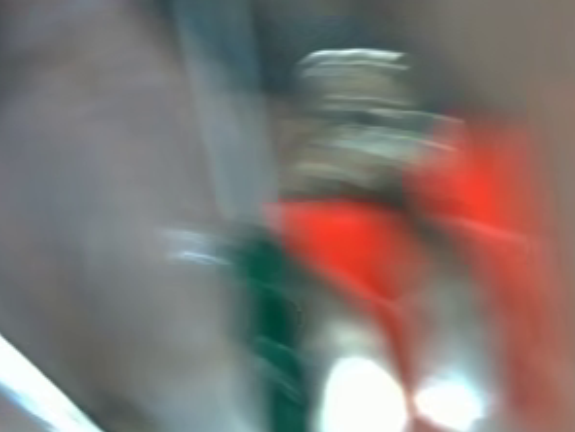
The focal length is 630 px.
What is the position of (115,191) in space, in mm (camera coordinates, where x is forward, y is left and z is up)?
(152, 38, 5)

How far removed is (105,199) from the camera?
0.152 meters

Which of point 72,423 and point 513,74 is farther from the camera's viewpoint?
point 72,423

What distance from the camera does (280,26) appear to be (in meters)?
0.139

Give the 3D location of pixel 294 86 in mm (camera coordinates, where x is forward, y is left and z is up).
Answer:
(145, -2, 29)

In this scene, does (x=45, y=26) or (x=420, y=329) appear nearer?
(x=45, y=26)

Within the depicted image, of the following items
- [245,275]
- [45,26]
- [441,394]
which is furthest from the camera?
[441,394]

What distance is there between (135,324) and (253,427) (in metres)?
0.046

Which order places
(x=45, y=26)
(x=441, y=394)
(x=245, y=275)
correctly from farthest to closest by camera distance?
(x=441, y=394) > (x=245, y=275) > (x=45, y=26)

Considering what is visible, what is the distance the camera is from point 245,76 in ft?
0.471

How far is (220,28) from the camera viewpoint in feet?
0.456

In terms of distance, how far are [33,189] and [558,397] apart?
0.518ft

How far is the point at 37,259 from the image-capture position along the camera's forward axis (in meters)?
0.157

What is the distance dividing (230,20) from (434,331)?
0.318 feet

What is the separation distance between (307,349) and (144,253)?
49 millimetres

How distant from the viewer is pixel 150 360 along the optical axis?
0.557ft

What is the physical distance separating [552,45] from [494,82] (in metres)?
0.017

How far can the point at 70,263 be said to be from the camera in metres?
0.158

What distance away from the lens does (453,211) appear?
159mm

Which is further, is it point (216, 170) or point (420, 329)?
point (420, 329)

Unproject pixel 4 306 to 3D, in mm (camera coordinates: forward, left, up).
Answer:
(161, 65, -22)

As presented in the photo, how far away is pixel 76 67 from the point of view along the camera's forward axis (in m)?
0.141

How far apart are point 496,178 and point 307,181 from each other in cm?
4.8
